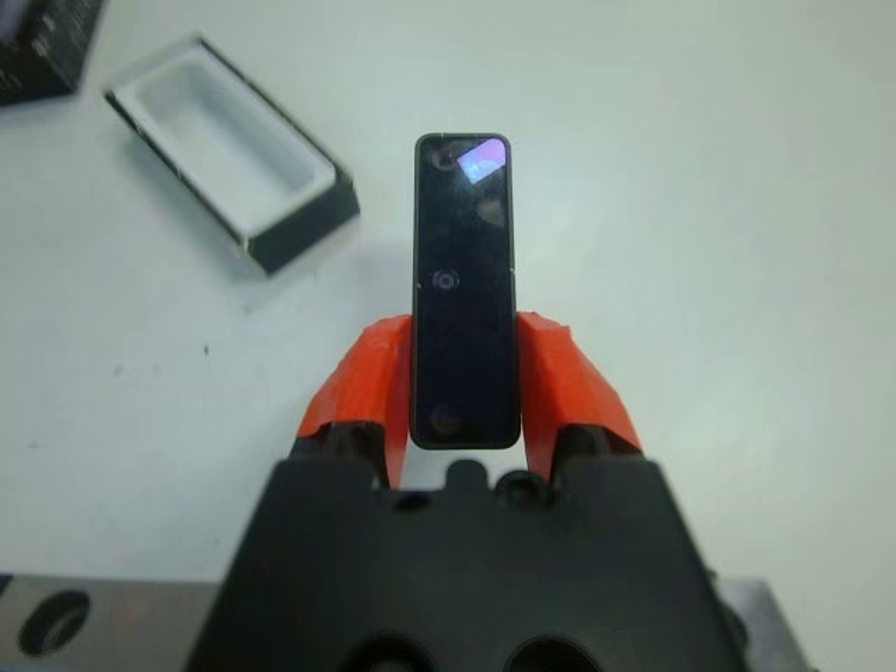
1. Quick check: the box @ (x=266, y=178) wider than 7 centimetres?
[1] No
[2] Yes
[1] No
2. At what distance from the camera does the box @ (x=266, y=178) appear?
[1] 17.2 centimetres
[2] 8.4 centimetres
[1] 17.2 centimetres
